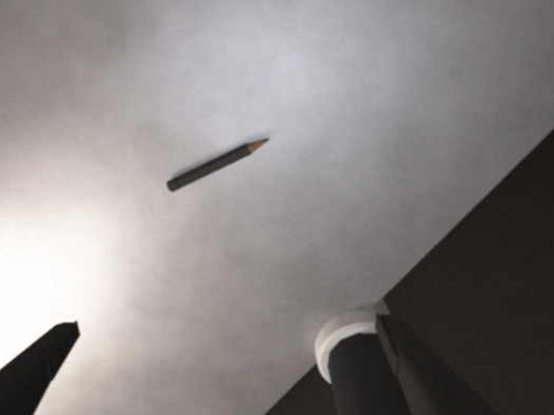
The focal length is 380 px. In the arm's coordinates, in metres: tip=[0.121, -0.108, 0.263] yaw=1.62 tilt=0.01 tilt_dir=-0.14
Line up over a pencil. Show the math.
Pencil: at (214, 165)
Where the gripper would land: (246, 132)
Error right in the image ~ -0.027 m
Error up in the image ~ -0.026 m
Image right, in the arm's axes = (cos(yaw), sin(yaw)) = (cos(1.62), sin(1.62)) = (-0.049, 0.999)
Image up, in the arm's axes = (-sin(yaw), cos(yaw)) = (-0.999, -0.049)
Move = error right * image right + error up * image up = -0.027 * (-0.049, 0.999) + (-0.026) * (-0.999, -0.049) = (0.027, -0.026) m
Goal = tip + move = (0.121, -0.108) + (0.027, -0.026) = (0.148, -0.134) m
Distance to move = sqrt(0.027**2 + (-0.026)**2) = 0.037 m
Already lined up (within 0.02 m)? 0.037 >= 0.02, so no
